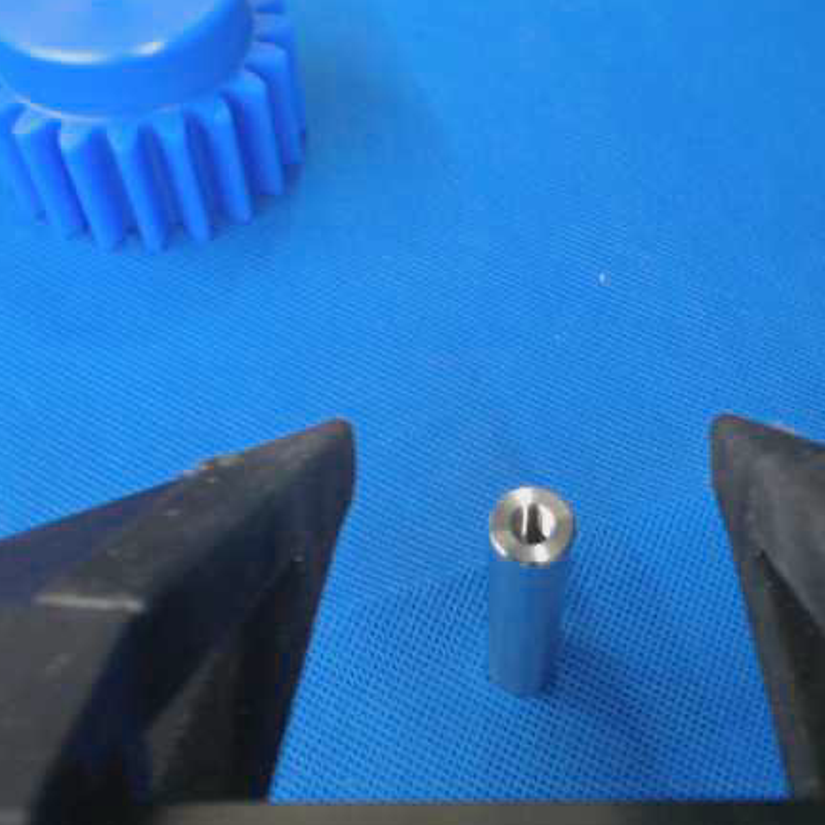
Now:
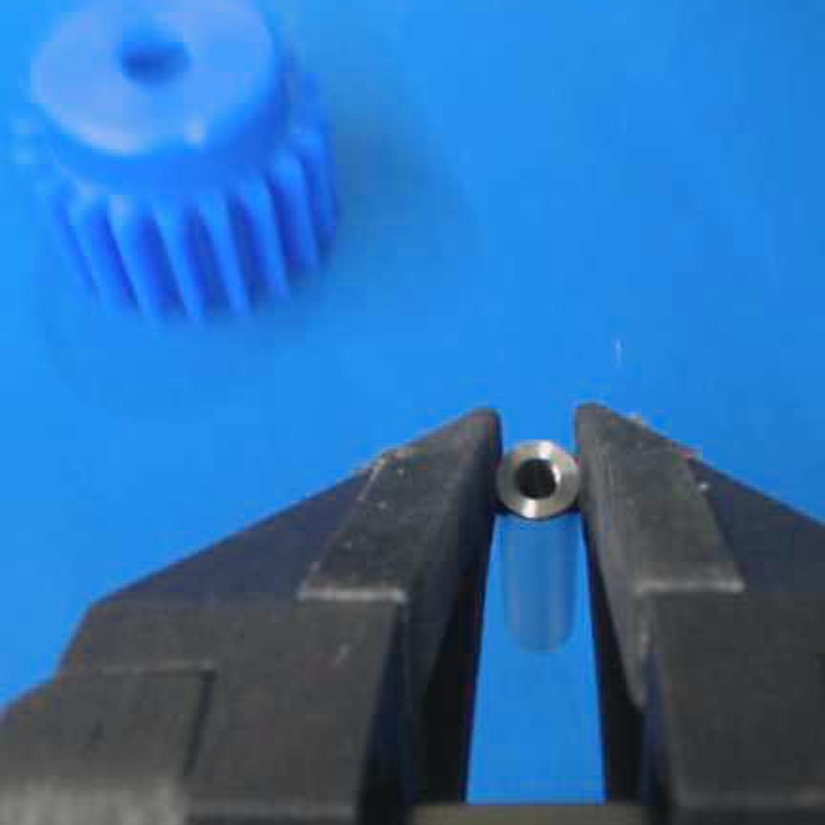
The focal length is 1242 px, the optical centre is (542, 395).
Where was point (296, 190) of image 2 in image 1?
[260, 114]
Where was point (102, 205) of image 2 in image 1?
[49, 123]
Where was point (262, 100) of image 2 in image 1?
[219, 15]
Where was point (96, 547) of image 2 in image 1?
[42, 479]
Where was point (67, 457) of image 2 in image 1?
[15, 387]
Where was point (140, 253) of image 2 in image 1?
[92, 175]
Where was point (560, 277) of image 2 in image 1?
[534, 210]
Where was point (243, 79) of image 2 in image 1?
out of view
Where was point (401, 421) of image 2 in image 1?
[364, 354]
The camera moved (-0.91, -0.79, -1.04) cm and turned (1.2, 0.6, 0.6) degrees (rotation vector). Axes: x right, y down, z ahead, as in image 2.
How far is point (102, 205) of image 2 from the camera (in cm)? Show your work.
Match in image 1: (49, 123)
Lens distortion: small
Without the rotation = (49, 123) rotated by (-1.2, -0.6, -0.6) degrees = (33, 154)
Disparity in x = 33 - 102 = -69 px
Pixels from centre = 33 - 542 = -509 px
Depth = (focal length × move right - pixels from centre × move ahead) / disparity = (1242 × (-0.91) - (-509) × (-1.04)) / (-69) = (-1130.22 - 529.36) / (-69) = -1659.58 / (-69) = 24.1 cm
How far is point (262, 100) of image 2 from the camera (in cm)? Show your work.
Match in image 1: (219, 15)
Lens distortion: small
Without the rotation = (219, 15) rotated by (-1.2, -0.6, -0.6) degrees = (203, 46)
Disparity in x = 203 - 262 = -59 px
Pixels from centre = 203 - 542 = -339 px
Depth = (focal length × move right - pixels from centre × move ahead) / disparity = (1242 × (-0.91) - (-339) × (-1.04)) / (-59) = (-1130.22 - 352.56) / (-59) = -1482.78 / (-59) = 25.1 cm
